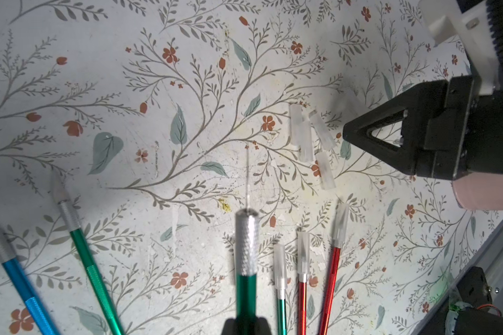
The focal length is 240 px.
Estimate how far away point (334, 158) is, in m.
0.277
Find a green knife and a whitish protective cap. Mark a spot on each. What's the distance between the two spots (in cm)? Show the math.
Green knife: at (60, 197), depth ≈ 16.9 cm
Whitish protective cap: at (342, 211), depth ≈ 27.1 cm
Difference across the image ≈ 24.3 cm
Depth difference = 27.1 - 16.9 = 10.2 cm
Distance = sqrt(difference across the image^2 + depth difference^2) = sqrt(24.3^2 + 10.2^2) = 26.4 cm
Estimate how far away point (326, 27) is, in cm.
27.9
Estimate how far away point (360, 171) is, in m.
0.293
